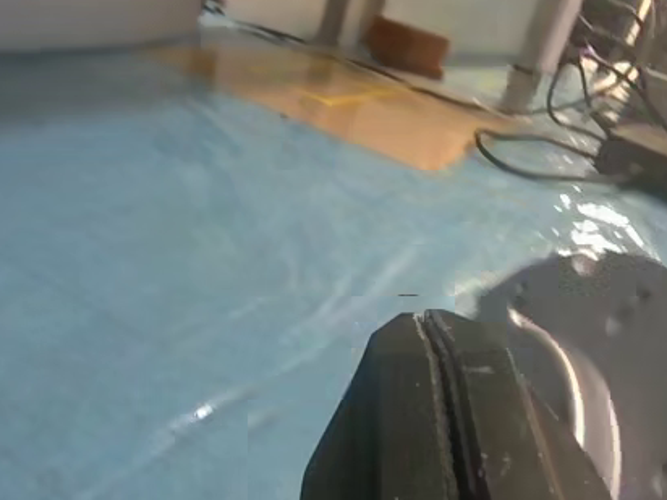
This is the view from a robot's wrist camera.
Q: What's the straight distance from the spot at pixel (374, 494) over to the spot at pixel (33, 259)?
A. 0.164 m
B. 0.428 m
C. 0.265 m
A: C.
Q: The spot at pixel (614, 351) vs the spot at pixel (560, 157): is the first one farther from the camera?
A. No
B. Yes
A: A.
Q: At what distance from the camera does the spot at pixel (33, 259) appear?
A. 0.286 m
B. 0.416 m
A: A.
Q: How far into the scene is the spot at pixel (374, 494), counting from the camera?
A. 0.061 m
B. 0.112 m
C. 0.033 m
A: A.
Q: Tell me the distance from the viewpoint to the spot at pixel (242, 474).
A. 0.100 m
B. 0.200 m
A: B.
Q: Nearer to camera: the spot at pixel (476, 400), or the spot at pixel (614, 188)?
A. the spot at pixel (476, 400)
B. the spot at pixel (614, 188)
A: A.
